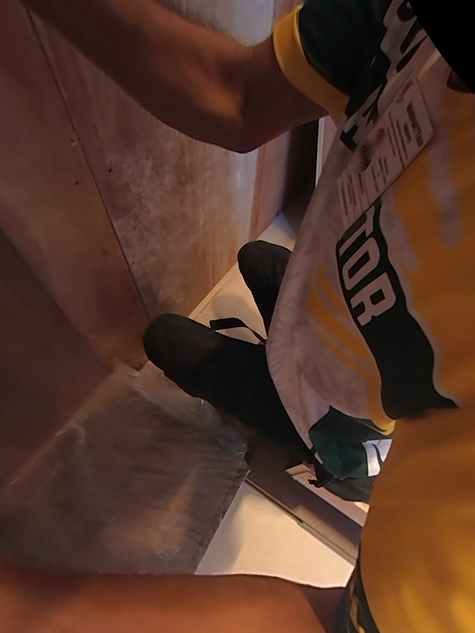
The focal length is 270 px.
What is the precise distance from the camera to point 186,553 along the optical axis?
528 millimetres

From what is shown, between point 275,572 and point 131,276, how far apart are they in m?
0.786

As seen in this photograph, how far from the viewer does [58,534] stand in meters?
0.535

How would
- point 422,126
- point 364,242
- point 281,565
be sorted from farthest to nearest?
point 281,565 → point 364,242 → point 422,126

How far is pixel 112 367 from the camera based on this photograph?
731 mm

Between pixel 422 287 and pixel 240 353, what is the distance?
0.398 m

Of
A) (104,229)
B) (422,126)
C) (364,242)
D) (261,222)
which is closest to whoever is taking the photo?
(422,126)

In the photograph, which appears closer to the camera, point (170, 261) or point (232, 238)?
point (170, 261)

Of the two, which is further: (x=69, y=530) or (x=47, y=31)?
(x=69, y=530)

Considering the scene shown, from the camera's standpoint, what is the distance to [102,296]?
0.621 meters

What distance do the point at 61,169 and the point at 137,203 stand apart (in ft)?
0.570

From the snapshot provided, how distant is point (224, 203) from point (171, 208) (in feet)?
0.892

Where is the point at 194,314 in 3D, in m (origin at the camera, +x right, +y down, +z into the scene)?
(-0.168, -0.008, 1.068)

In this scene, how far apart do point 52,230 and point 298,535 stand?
87.4cm

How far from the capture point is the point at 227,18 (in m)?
0.546

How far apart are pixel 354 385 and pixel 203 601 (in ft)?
0.610

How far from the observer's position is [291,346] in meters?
0.420

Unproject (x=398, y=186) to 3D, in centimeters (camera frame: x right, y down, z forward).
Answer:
(10.1, -8.2, 17.2)

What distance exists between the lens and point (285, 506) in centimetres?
69.7

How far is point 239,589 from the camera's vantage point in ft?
0.590

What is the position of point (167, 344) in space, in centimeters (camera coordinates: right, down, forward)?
(-13.9, 5.5, 53.8)

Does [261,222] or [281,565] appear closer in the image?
[281,565]

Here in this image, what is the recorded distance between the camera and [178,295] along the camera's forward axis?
36.19 inches
